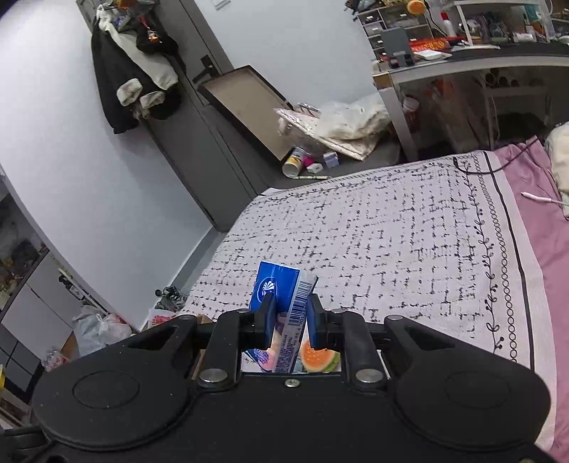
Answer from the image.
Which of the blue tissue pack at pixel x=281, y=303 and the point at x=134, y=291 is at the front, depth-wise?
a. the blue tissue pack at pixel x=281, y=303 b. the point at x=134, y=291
a

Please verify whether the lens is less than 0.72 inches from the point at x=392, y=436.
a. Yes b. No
b

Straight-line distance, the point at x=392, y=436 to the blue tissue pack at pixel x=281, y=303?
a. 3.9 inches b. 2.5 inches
a

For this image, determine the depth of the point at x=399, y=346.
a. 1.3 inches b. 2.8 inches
b

